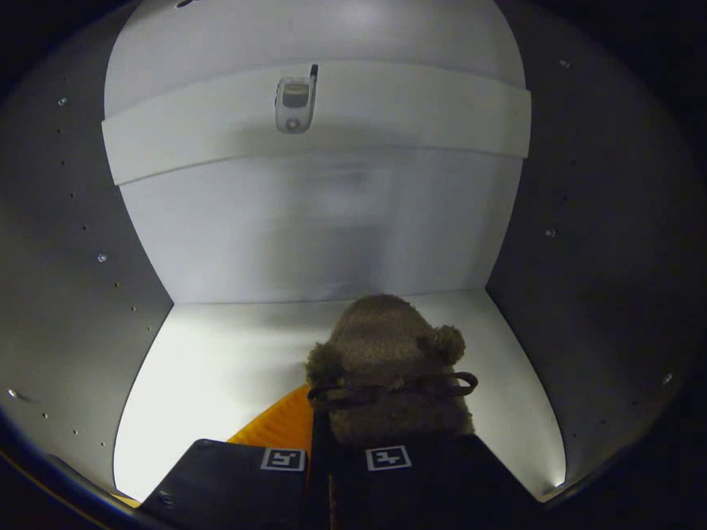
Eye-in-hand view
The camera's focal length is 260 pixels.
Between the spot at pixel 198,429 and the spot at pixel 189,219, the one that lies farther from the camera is the spot at pixel 189,219.
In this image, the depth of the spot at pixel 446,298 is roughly 23.9 cm.
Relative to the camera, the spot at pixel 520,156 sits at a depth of 15.9 cm.
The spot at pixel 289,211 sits 18.1 cm from the camera.
